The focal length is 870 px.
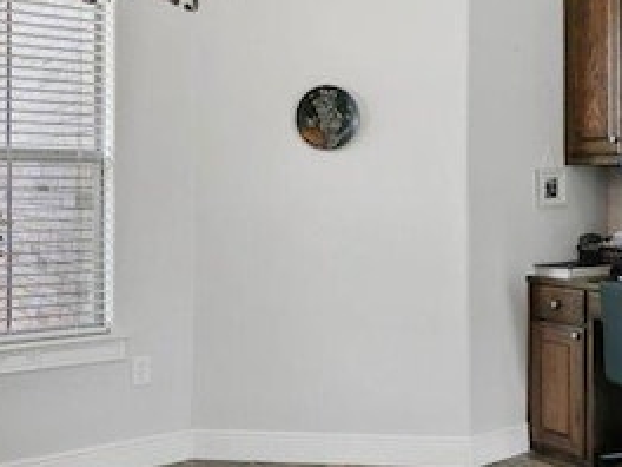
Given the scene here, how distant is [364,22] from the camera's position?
12.7 ft

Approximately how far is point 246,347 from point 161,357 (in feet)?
1.22

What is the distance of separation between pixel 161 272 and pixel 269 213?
54 centimetres

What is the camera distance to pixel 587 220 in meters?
4.16

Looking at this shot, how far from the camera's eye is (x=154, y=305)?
408 cm

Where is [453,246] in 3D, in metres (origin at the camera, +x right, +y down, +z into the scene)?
(0.64, 0.06, 3.81)

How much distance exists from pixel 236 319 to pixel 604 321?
167cm

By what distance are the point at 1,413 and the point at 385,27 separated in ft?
7.42

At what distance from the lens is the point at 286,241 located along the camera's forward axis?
13.2 ft

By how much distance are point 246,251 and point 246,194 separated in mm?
256

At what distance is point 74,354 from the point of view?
3935 millimetres

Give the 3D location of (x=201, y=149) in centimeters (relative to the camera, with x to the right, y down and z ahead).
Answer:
(-48, -38, 409)

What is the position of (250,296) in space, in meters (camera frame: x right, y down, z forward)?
(-0.26, 0.28, 4.08)

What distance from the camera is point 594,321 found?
11.9 ft

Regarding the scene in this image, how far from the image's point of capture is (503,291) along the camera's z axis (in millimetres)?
3889

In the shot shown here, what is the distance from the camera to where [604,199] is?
421 cm

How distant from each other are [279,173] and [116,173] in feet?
2.26

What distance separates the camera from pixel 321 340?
13.1ft
